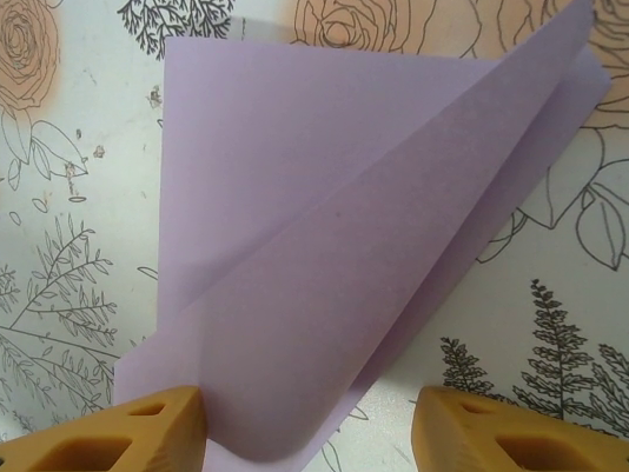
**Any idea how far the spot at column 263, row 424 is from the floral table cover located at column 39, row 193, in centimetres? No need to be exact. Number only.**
10

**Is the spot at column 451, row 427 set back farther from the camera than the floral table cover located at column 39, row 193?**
No

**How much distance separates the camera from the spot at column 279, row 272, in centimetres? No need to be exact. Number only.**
8

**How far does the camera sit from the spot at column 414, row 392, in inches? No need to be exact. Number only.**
4

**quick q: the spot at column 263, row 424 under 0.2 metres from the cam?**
Yes

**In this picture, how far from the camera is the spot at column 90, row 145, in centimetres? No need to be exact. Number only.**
12

